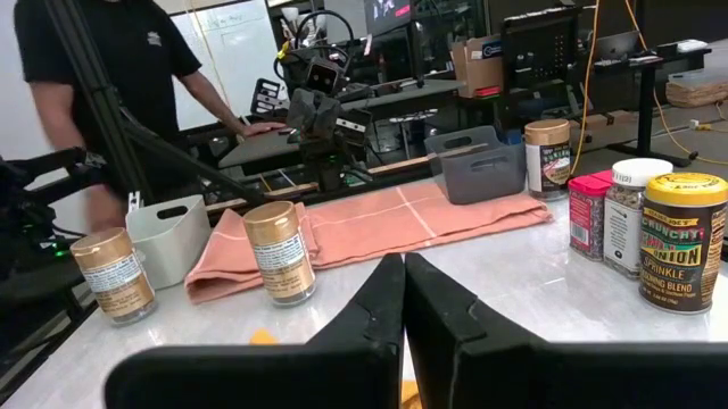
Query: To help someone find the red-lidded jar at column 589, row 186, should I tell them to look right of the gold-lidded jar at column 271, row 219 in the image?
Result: Yes.
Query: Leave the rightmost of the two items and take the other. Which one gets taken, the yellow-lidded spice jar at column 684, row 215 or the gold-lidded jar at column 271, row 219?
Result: The gold-lidded jar.
